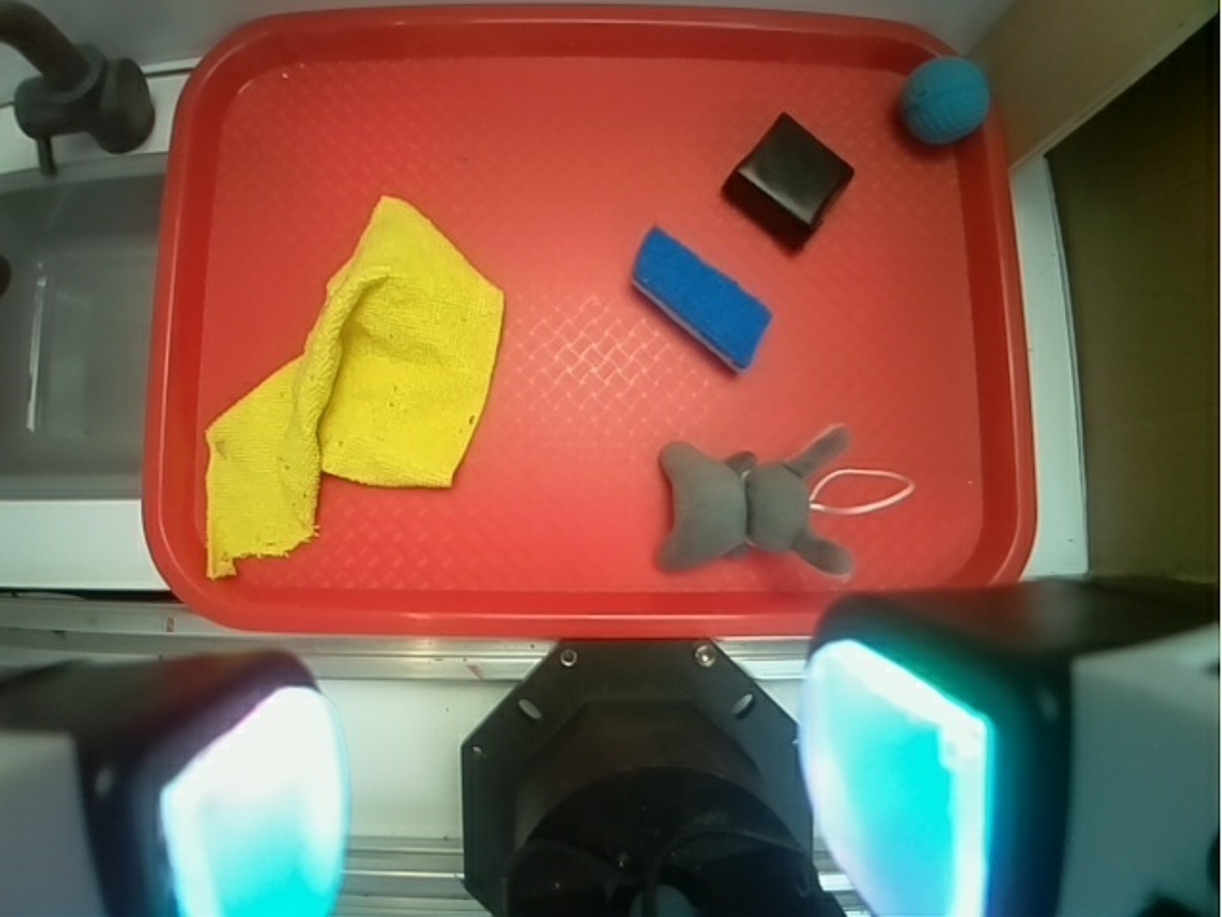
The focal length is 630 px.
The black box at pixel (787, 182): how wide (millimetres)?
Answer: 44 millimetres.
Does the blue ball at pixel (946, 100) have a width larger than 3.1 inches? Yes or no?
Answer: No.
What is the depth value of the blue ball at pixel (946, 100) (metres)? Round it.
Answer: 0.28 metres.
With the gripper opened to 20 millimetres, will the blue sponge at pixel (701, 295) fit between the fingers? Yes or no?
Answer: No.
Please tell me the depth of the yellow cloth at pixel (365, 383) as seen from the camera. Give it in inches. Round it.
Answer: 11 inches.
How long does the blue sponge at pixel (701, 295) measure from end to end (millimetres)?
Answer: 69 millimetres.
